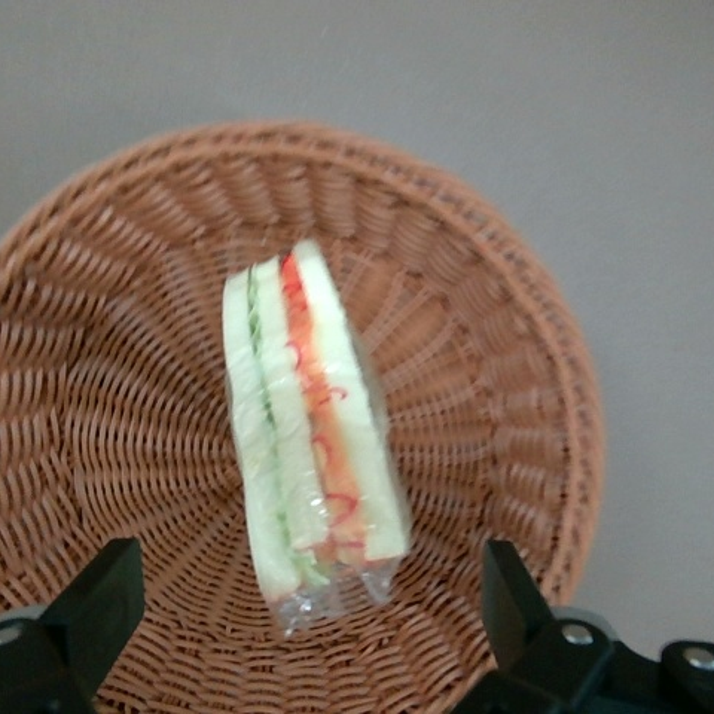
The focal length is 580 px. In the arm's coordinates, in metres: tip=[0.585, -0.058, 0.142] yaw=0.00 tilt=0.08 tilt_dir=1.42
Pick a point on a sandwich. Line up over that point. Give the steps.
Sandwich: pixel (307, 433)
Going straight down, the gripper lands at: (319, 531)
Offset right in the image ≈ -0.005 m
Offset up in the image ≈ 0.026 m
Image right, in the arm's axes = (cos(yaw), sin(yaw)) = (cos(0.00), sin(0.00)) = (1.000, 0.000)
Image up, in the arm's axes = (-sin(yaw), cos(yaw)) = (0.000, 1.000)
Move = offset right * image right + offset up * image up = -0.005 * (1.000, 0.000) + 0.026 * (0.000, 1.000) = (-0.005, 0.026) m
New position = tip + move = (0.585, -0.058) + (-0.005, 0.026) = (0.580, -0.032) m
Length of the move = sqrt((-0.005)^2 + 0.026^2) = 0.026 m
Lined up before moving (within 0.02 m)? 0.026 >= 0.02, so no
